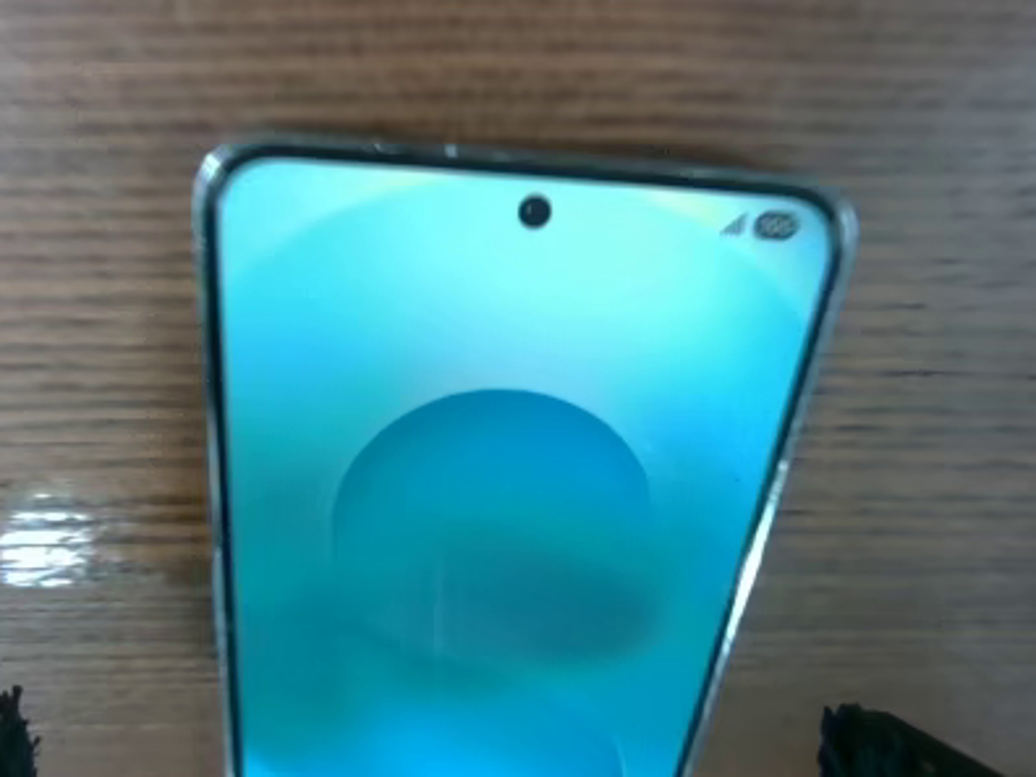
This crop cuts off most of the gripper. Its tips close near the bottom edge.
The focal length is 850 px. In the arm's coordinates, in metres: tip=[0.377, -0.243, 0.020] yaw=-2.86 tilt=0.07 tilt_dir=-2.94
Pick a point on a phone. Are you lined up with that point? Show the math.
Phone: at (514, 328)
Going straight down, the gripper lands at: (427, 633)
Error right in the image ≈ 0.009 m
Error up in the image ≈ 0.042 m
Image right, in the arm's axes = (cos(yaw), sin(yaw)) = (cos(-2.86), sin(-2.86)) = (-0.961, -0.278)
Image up, in the arm's axes = (-sin(yaw), cos(yaw)) = (0.278, -0.961)
Move = error right × image right + error up × image up = 0.009 × (-0.961, -0.278) + 0.042 × (0.278, -0.961) = (0.003, -0.043) m
New position = tip + move = (0.377, -0.243) + (0.003, -0.043) = (0.380, -0.286) m
Length of the move = √(0.003² + (-0.043)²) = 0.043 m
Lined up (within 0.02 m)? 0.043 ≥ 0.02, so no
